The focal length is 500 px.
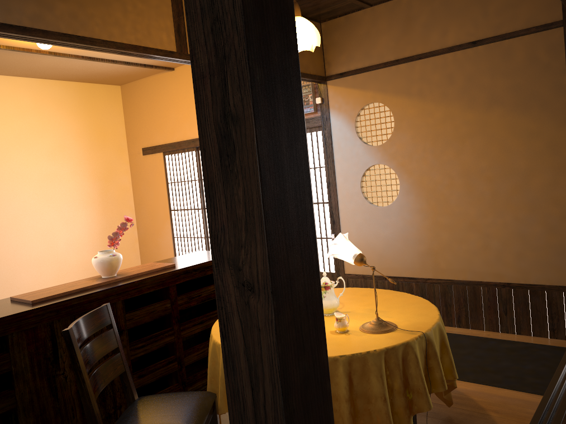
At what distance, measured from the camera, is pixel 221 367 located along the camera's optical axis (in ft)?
8.35

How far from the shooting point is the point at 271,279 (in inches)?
24.8

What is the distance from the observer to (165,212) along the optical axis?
691 cm

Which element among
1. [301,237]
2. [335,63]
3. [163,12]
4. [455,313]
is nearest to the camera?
[301,237]

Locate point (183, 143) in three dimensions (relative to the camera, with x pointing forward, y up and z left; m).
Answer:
(6.50, 0.90, 1.31)

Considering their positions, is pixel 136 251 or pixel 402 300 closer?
pixel 402 300

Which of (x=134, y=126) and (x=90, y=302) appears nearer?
(x=90, y=302)

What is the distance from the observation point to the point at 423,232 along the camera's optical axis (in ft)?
15.1

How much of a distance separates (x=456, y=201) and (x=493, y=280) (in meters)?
0.74

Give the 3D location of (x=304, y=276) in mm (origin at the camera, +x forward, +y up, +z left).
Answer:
(685, -90, -29)

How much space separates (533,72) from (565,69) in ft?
0.74

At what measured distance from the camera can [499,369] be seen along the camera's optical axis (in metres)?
3.57

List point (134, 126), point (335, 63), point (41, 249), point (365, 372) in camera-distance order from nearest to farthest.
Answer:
point (365, 372) < point (335, 63) < point (41, 249) < point (134, 126)

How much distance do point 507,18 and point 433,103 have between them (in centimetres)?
87

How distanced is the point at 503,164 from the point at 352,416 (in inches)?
107

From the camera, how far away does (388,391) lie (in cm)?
232

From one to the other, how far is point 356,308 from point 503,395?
1.14 metres

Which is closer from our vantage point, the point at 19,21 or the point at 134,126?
the point at 19,21

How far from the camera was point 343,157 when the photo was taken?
503 cm

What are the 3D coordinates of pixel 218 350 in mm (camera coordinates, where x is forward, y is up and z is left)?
(2631, -731, 342)

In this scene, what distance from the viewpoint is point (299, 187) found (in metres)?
0.68

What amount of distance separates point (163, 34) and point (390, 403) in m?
2.76

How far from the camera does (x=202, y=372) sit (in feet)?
11.6
